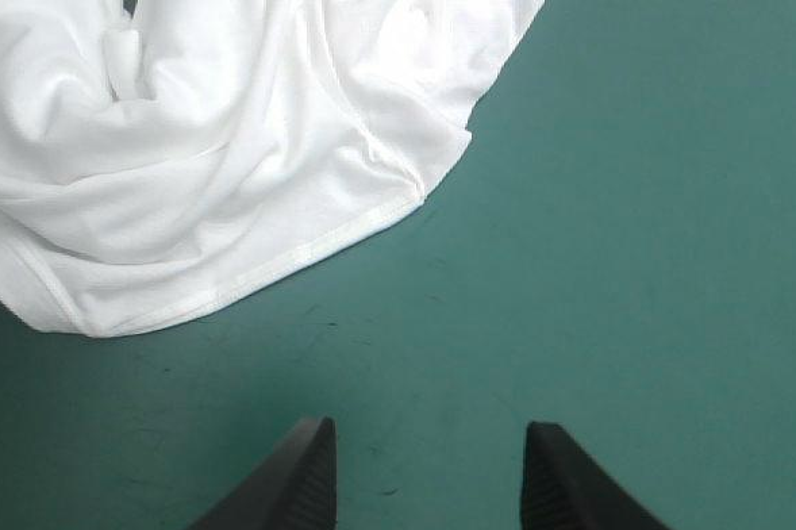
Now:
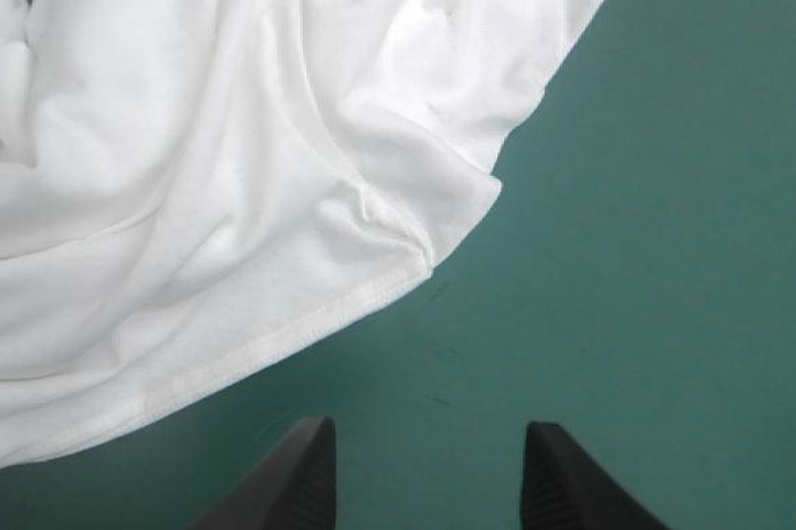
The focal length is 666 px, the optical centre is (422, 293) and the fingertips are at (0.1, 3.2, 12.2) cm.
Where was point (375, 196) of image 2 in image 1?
[379, 143]
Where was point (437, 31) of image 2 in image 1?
[419, 26]
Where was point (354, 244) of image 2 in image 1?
[365, 178]
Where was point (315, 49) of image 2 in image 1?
[333, 32]
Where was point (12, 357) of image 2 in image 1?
[129, 243]
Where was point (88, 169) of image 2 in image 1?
[185, 107]
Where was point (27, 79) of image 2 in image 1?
[138, 53]
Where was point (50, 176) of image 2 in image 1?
[163, 108]
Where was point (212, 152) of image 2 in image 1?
[265, 102]
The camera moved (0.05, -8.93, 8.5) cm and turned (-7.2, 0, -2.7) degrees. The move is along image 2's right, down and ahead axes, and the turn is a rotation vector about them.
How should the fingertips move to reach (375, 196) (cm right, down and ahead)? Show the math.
Match in image 1: (379, 143)
Lens distortion: small
Without the rotation = (379, 143) rotated by (7.2, 0, 2.7) degrees = (387, 50)
Parallax in y = 50 - 196 = -146 px
Pixels from centre = 50 - 293 = -243 px
Depth = (focal length * move down - pixels from centre * move ahead) / parallax = (666 * (-8.93) - (-243) * 8.5) / (-146) = (-5947.38 - (-2065.5)) / (-146) = -3881.88 / (-146) = 26.6 cm
Right of the camera = (x - centre x) * depth / focal length = (375 - 422) * 26.6 / 666 = -1.9 cm
Down from the camera = (y - centre y) * depth / focal length = (196 - 293) * 26.6 / 666 = -3.9 cm
From the fingertips = (right, down, depth) - fingertips = (-1.9, -3.9, 26.6) - (0.1, 3.2, 12.2) = (-2.0, -7.1, 14.4) cm
Between the fingers? no
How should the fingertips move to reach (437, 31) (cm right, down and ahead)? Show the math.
Match in image 1: (419, 26)
Lens distortion: small
Without the rotation = (419, 26) rotated by (7.2, 0, 2.7) degrees = (434, -77)
Parallax in y = -77 - 31 = -108 px
Pixels from centre = -77 - 293 = -370 px
Depth = (focal length * move down - pixels from centre * move ahead) / parallax = (666 * (-8.93) - (-370) * 8.5) / (-108) = (-5947.38 - (-3145)) / (-108) = -2802.38 / (-108) = 25.9 cm
Right of the camera = (x - centre x) * depth / focal length = (437 - 422) * 25.9 / 666 = 0.6 cm
Down from the camera = (y - centre y) * depth / focal length = (31 - 293) * 25.9 / 666 = -10.2 cm
From the fingertips = (right, down, depth) - fingertips = (0.6, -10.2, 25.9) - (0.1, 3.2, 12.2) = (0.5, -13.4, 13.7) cm
Between the fingers? no
